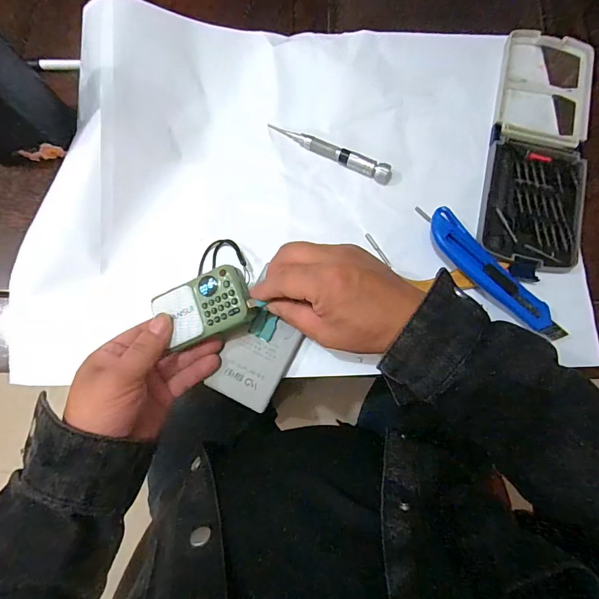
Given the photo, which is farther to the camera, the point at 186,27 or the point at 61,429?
the point at 186,27

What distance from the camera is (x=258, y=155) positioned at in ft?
1.389

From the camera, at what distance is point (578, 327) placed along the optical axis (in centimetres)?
38.9

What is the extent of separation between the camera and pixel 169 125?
1.331 feet

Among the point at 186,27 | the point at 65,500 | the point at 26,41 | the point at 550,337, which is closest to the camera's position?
the point at 65,500

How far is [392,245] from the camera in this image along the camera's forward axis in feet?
1.290

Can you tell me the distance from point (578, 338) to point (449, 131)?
26.8 centimetres

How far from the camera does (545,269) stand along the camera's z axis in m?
0.383

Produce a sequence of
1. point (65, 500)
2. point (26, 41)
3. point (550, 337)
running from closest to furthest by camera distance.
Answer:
point (65, 500) → point (550, 337) → point (26, 41)

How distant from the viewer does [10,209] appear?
16.68 inches

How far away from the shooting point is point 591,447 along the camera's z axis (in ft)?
0.841

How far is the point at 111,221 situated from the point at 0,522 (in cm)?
26.8

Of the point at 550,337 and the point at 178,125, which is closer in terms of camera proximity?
the point at 550,337

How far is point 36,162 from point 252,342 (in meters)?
0.324

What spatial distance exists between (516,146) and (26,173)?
55.1cm

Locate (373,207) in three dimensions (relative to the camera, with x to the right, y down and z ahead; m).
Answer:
(0.082, -0.102, 0.403)

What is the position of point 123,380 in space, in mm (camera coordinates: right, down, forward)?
(-140, 65, 306)

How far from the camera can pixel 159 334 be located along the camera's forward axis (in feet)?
1.085

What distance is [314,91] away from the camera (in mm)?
424

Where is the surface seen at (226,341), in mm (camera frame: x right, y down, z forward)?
(-72, 41, 373)

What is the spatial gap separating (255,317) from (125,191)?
0.191 m

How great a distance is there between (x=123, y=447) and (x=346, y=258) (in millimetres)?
232

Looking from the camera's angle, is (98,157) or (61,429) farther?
(98,157)
